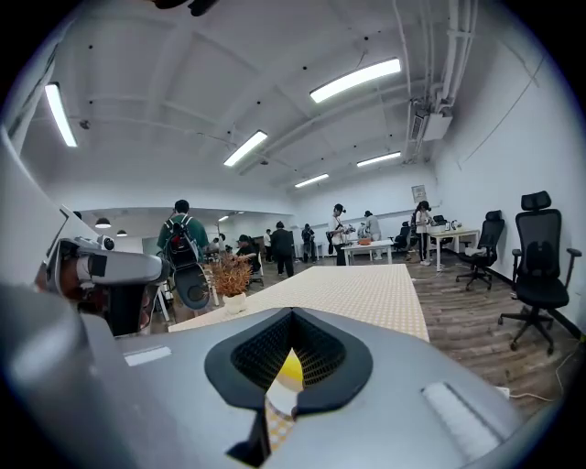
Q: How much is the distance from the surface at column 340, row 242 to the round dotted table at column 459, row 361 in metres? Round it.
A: no round dotted table visible
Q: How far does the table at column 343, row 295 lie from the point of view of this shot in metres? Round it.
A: 0.6
